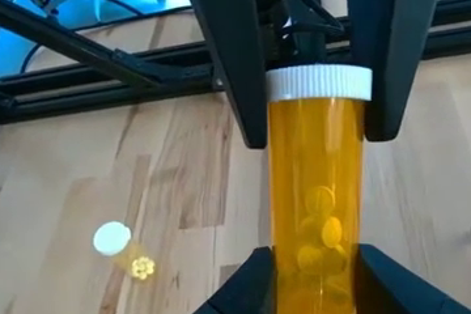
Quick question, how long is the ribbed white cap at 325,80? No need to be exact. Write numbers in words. two centimetres
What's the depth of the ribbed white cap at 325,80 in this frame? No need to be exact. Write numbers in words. nine centimetres
